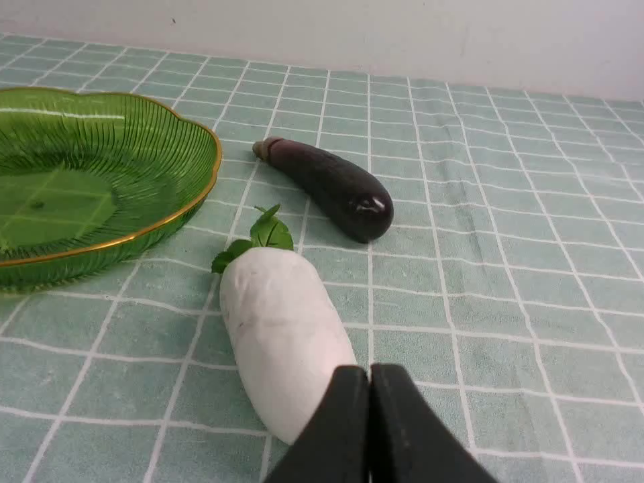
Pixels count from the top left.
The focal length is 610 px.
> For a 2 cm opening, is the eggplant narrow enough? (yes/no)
no
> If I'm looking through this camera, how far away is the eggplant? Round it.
about 43 cm
